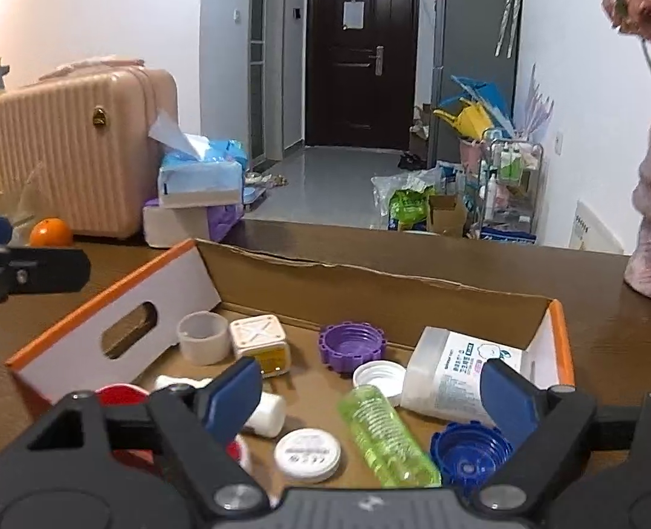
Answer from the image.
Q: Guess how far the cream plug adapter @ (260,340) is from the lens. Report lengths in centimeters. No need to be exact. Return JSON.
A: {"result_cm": 33}
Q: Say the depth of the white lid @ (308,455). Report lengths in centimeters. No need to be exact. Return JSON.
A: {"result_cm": 26}
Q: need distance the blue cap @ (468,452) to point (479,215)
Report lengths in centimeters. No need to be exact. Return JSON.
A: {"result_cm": 194}
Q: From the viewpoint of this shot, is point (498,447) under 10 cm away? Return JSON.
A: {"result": false}
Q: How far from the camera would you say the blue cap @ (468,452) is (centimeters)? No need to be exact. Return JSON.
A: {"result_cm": 26}
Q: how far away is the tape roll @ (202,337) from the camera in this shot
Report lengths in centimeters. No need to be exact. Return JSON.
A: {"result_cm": 37}
